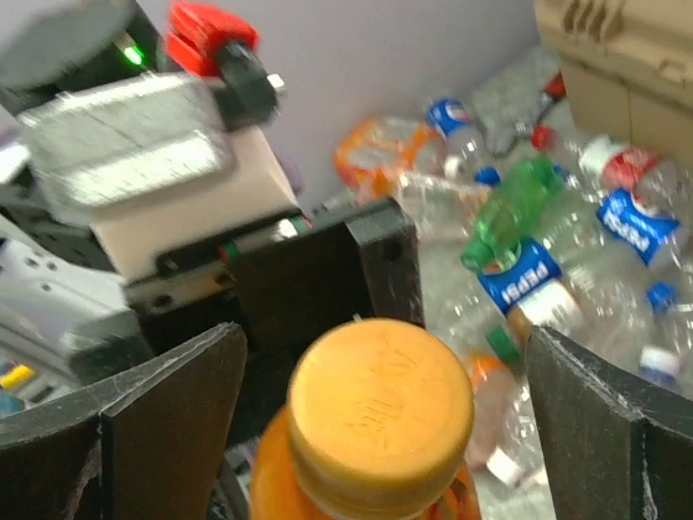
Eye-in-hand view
Q1. Considering only width, is the green bottle @ (532, 183) too wide to pass between fingers opened to 100 mm?
1. No
2. Yes
A1. 1. No

Q2. Imagine the robot picked up the green bottle @ (532, 183) and placed it at the small orange juice bottle @ (364, 503). Would it have moved the object closer to the camera or farther from the camera?
1. closer
2. farther
A2. 1. closer

Q3. Moving the green bottle @ (532, 183) horizontally to reach the small orange juice bottle @ (364, 503): right or left?
1. left
2. right
A3. 1. left

Q4. Is the green bottle @ (532, 183) down or up from the small orange juice bottle @ (364, 503), going by the image?
1. down
2. up
A4. 2. up

